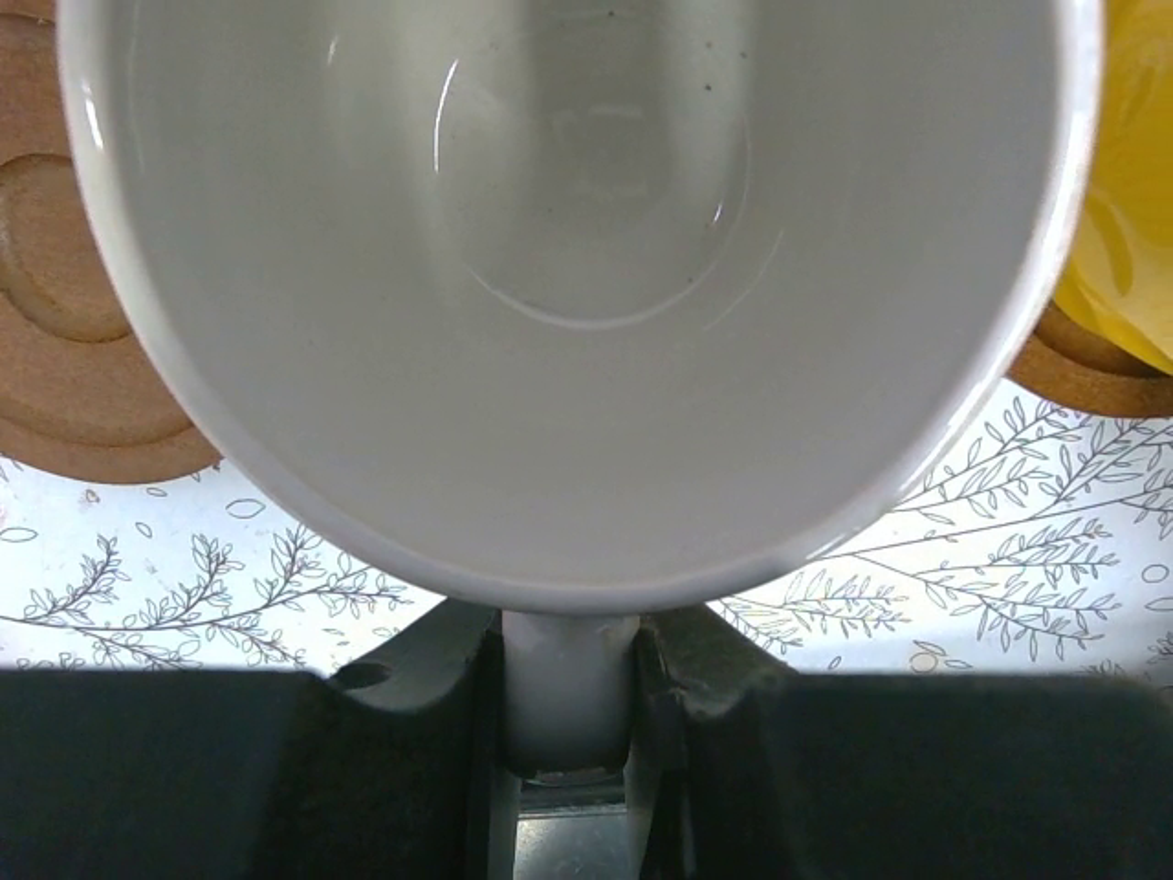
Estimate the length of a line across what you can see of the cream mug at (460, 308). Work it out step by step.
Physical size ≈ 8.7 cm
Edges: (125, 308), (1040, 308)
Size in the image = 1040 - 125 = 915 px
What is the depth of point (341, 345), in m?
0.088
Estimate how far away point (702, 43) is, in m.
0.118
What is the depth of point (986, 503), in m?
0.178
